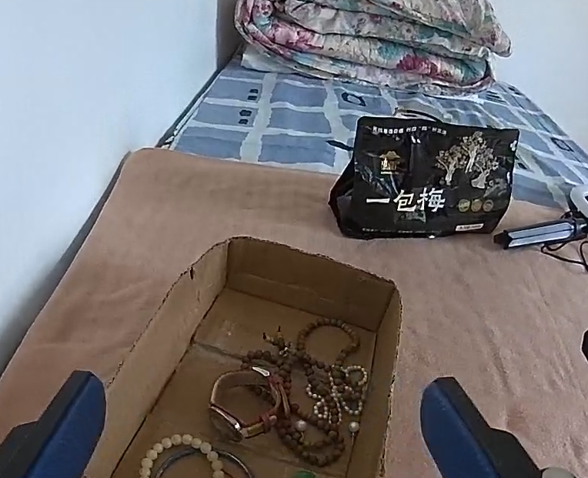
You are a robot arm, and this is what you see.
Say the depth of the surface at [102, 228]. 51.3 centimeters.
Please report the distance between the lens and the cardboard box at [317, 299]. 43.9 centimeters.
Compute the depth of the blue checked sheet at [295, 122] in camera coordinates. 90.6 centimeters.
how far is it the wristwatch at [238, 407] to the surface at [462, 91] 116.8 centimeters.
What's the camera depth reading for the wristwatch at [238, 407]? 34.6 centimeters.
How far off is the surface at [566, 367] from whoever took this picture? 42.8 centimeters.
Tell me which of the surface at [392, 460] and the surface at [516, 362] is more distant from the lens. The surface at [516, 362].
